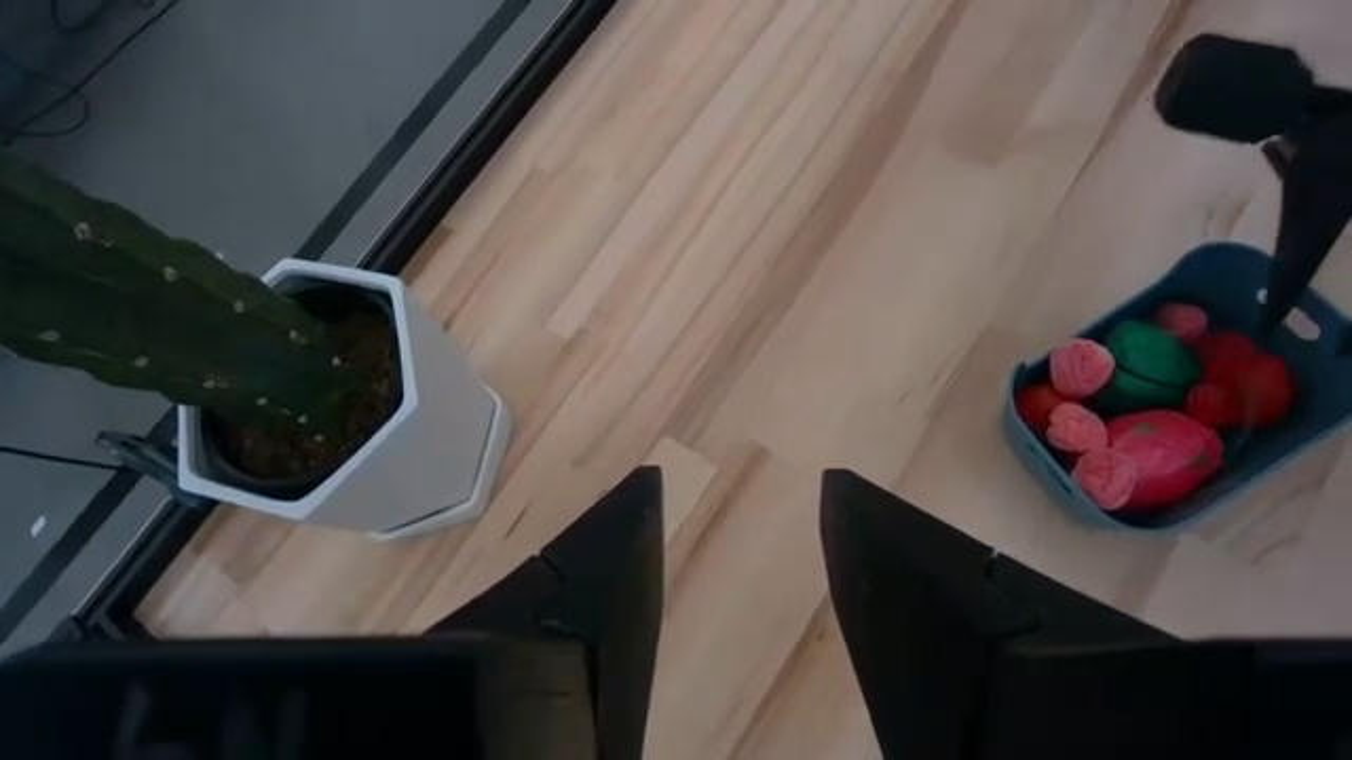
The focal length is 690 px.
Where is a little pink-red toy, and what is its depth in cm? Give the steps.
Location: (1082, 362)
Edges: (1082, 338), (1082, 397)
Apparent span = 397 - 338 = 59 px
Actual span ≈ 3.2 cm
Depth = focal length · actual span / apparent span = 690 · 3.2 / 59 = 37.4 cm
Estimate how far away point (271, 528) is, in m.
0.471
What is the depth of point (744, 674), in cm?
38.4
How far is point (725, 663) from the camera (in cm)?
38.8
